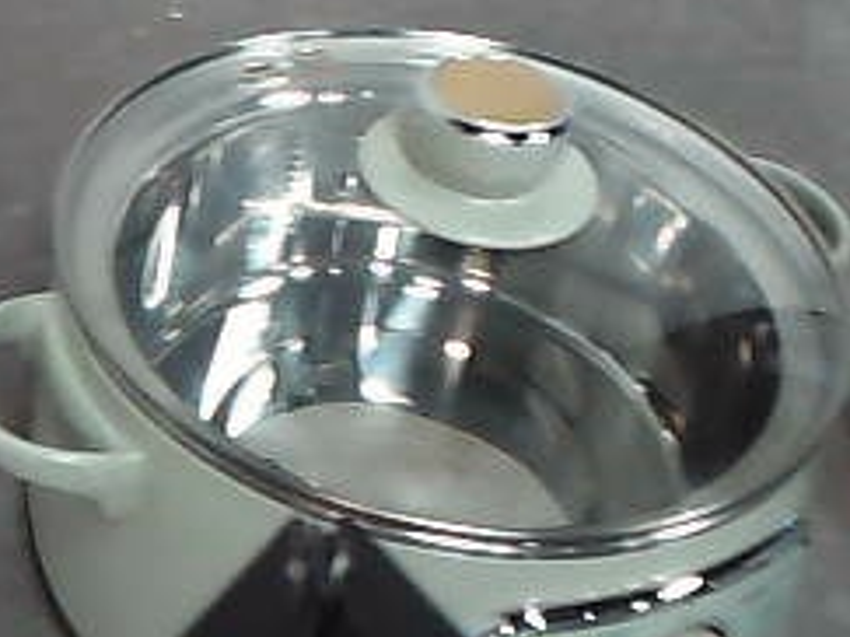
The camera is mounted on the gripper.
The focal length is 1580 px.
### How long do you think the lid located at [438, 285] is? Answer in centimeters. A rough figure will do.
23

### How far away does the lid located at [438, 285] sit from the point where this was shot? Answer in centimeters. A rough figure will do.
58

